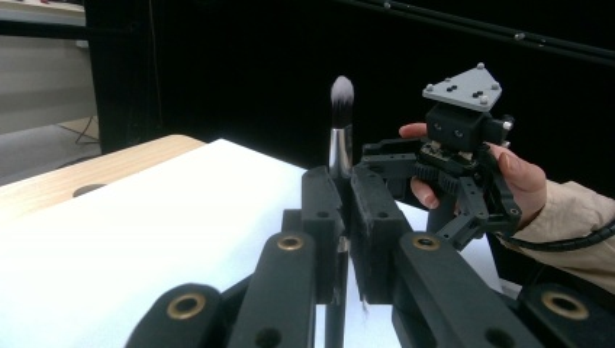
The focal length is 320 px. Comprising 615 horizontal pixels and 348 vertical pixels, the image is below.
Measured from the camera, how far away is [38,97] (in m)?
1.37

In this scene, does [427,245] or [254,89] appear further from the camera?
[254,89]

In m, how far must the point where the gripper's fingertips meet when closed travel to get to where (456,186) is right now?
0.18

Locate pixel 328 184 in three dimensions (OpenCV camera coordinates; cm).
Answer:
(0.6, 0.3, 9.7)

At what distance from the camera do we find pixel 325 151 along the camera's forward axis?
4.239 feet

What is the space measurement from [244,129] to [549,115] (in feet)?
3.68

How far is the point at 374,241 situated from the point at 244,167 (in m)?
0.47

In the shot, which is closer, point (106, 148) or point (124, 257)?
point (124, 257)

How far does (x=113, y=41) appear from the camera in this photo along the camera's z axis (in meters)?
1.15

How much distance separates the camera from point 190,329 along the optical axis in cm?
5.0

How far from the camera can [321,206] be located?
0.274 feet

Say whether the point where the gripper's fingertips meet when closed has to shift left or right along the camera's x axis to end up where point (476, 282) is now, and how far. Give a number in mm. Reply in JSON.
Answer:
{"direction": "right", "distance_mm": 22}

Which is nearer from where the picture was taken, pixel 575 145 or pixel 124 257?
pixel 124 257

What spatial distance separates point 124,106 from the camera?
4.220 feet

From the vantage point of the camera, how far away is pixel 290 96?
1.26 meters

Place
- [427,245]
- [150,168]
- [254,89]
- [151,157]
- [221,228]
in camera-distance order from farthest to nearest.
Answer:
[254,89] → [151,157] → [150,168] → [221,228] → [427,245]

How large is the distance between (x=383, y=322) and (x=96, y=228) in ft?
1.00

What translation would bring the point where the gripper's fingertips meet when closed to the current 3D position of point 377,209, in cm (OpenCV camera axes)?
(0.8, 0.2, -3.2)

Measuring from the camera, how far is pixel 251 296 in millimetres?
55

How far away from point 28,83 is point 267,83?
1017 mm

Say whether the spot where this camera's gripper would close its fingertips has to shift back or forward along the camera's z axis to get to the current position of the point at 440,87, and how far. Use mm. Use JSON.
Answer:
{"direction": "forward", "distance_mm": 142}

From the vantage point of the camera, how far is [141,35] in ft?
4.01

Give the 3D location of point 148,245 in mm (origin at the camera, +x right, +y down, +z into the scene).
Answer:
(-163, 73, 320)

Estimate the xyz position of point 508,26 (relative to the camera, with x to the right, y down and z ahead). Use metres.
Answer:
(0.611, -0.449, 0.952)

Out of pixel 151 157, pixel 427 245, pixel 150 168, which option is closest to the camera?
pixel 427 245

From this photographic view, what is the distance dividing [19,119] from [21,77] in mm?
180

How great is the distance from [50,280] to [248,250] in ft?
0.57
